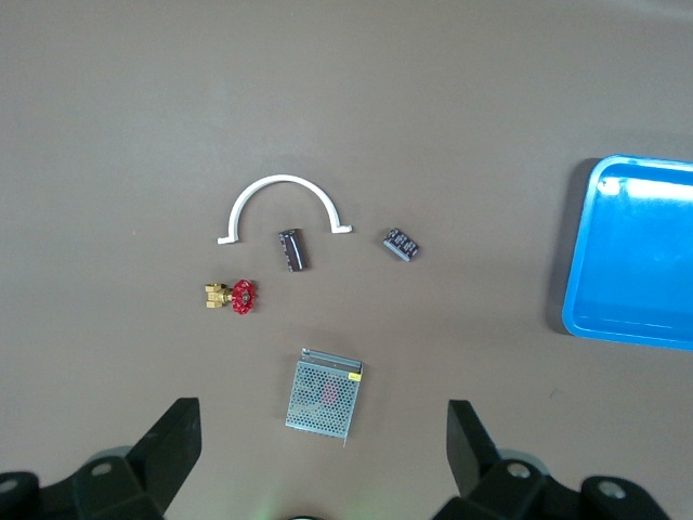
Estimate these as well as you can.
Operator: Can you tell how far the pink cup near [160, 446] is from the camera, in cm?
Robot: The camera can't see the pink cup from here.
Operator: Locate a capacitor and estimate the distance from the camera (cm).
Robot: [290, 249], 62.1 centimetres
Operator: What distance separates pixel [289, 471] from the camera, in cm?
Robot: Maybe 70.5 centimetres.
Operator: Does pixel [34, 468] lie farther from the camera than pixel [572, 147]? Return a boolean.
Robot: True
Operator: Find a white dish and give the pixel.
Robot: I'd need a view that shows the white dish, and this one doesn't.
